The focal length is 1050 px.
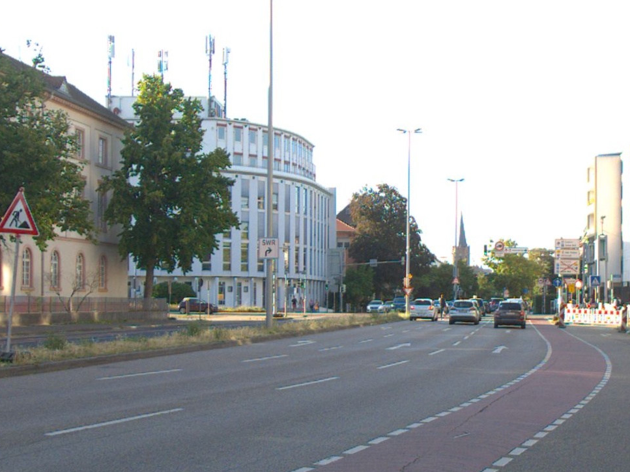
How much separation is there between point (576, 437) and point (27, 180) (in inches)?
1497

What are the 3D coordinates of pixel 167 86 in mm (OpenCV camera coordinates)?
(-9975, -9652, 72442)

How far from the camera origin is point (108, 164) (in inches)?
2831

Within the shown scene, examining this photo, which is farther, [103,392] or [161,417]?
[103,392]

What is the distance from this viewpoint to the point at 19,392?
15.4 m

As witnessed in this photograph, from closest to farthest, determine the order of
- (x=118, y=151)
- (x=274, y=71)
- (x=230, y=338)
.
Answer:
(x=230, y=338) → (x=274, y=71) → (x=118, y=151)

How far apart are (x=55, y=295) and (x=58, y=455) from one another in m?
55.1

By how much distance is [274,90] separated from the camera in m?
38.6

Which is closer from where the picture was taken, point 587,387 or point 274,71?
point 587,387

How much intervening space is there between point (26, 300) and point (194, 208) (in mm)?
12870

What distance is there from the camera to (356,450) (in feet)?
33.8

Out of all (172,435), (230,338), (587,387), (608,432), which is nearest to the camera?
(172,435)

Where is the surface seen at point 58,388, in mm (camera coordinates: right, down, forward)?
(-3896, 2218, 16119)

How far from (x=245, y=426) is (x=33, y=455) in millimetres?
2873

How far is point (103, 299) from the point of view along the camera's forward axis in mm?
70365

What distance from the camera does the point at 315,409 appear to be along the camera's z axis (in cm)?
1380

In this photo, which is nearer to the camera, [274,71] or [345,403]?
[345,403]

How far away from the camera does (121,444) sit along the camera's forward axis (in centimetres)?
1039

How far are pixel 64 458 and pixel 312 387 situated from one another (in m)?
8.01

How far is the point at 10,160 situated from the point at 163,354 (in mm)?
22133

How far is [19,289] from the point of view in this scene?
2327 inches

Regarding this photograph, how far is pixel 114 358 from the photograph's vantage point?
71.4ft

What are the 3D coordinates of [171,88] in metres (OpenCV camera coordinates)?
(-9.72, -9.57, 72.74)
